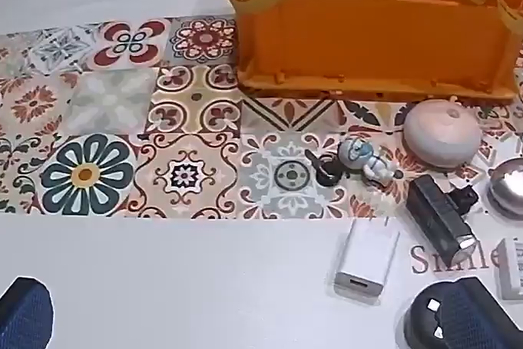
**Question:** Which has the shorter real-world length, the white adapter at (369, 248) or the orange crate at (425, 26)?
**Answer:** the white adapter

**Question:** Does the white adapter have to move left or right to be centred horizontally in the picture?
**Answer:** left

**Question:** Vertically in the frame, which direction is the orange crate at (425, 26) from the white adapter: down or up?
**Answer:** up

